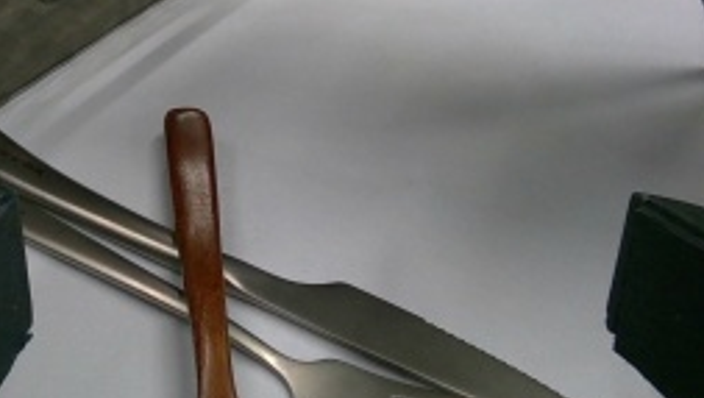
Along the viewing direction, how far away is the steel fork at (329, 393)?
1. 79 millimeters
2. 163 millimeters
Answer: 2.
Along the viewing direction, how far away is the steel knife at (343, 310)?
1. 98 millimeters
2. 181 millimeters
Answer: 2.
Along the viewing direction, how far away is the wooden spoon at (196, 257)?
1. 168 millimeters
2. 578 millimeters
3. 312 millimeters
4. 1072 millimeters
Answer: 1.
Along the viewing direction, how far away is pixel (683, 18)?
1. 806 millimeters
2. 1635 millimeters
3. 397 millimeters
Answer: 3.
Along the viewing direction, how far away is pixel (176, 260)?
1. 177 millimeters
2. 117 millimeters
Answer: 1.
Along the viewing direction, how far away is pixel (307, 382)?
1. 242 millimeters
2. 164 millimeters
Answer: 2.
